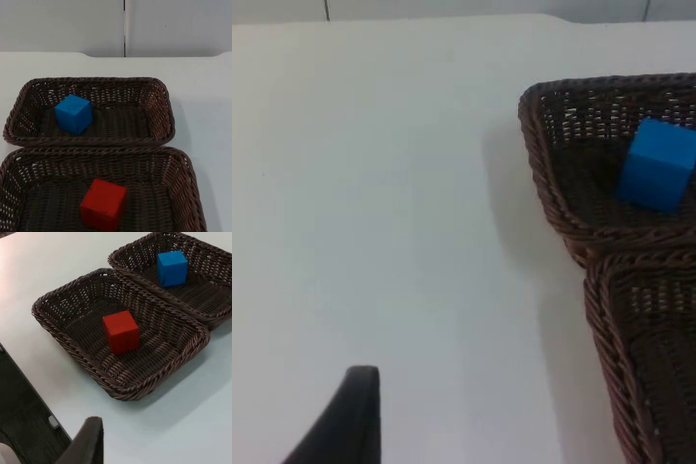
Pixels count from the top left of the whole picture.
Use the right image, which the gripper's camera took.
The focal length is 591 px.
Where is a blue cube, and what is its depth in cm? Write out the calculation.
Location: (660, 165)
Opposite edges: (644, 207), (673, 122)
Size in pixels = sqrt((673 - 644)**2 + (207 - 122)**2) = 90 px
Real size ~ 7.1 cm
Depth = focal length * real size / size in pixels = 591 * 7.1 / 90 = 46.6 cm
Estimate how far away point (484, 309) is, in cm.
46.1
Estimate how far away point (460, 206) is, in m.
0.533
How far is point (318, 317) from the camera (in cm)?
46.1
